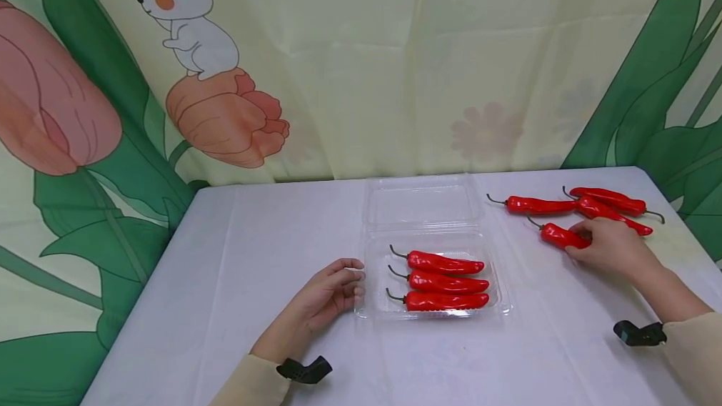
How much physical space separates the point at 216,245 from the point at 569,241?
0.671 meters

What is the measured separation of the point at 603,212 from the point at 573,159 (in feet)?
0.572

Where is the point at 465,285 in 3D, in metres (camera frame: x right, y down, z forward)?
(0.164, 0.144, 0.510)

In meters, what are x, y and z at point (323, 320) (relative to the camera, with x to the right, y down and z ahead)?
(-0.056, 0.198, 0.513)

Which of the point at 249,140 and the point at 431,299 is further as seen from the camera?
the point at 249,140

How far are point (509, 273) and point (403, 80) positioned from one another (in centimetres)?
41.4

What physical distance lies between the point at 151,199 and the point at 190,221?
0.282 ft

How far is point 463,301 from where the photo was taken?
502 mm

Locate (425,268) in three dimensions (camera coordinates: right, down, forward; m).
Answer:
(0.108, 0.121, 0.550)

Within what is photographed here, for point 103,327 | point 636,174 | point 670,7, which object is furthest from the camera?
point 636,174

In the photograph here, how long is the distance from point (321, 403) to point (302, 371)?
7.1 cm

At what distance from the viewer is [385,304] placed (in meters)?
0.552

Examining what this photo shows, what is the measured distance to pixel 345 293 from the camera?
0.556 metres

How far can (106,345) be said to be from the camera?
1.907ft

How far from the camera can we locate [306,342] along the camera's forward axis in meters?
0.492

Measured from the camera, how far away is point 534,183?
67.8 cm

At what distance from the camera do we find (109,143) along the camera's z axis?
2.002 feet

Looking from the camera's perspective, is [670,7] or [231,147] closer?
[670,7]

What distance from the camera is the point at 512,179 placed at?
0.691 m

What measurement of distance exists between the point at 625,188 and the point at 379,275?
20.97 inches

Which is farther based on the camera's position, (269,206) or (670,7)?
(269,206)

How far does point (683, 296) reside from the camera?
37.0 cm

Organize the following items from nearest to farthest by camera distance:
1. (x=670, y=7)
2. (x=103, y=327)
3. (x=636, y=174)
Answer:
(x=670, y=7), (x=103, y=327), (x=636, y=174)
